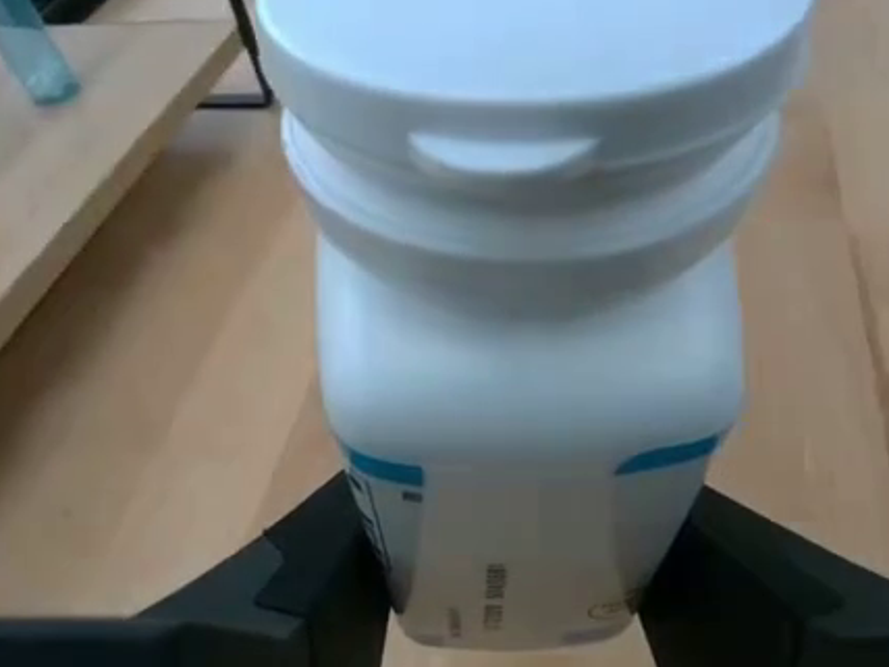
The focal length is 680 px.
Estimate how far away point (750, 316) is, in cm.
23.5
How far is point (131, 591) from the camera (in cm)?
20.2
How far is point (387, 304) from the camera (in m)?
0.048
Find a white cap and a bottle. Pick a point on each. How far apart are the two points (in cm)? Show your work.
White cap: at (476, 84), depth ≈ 3.5 cm
Bottle: at (528, 156), depth ≈ 3.6 cm
Offset in the image plane ≈ 0.4 cm
Depth offset = 3.6 - 3.5 = 0.1 cm
Total distance = √(offset in the image plane² + depth offset²) = √(0.4² + 0.1²) = 0.4 cm
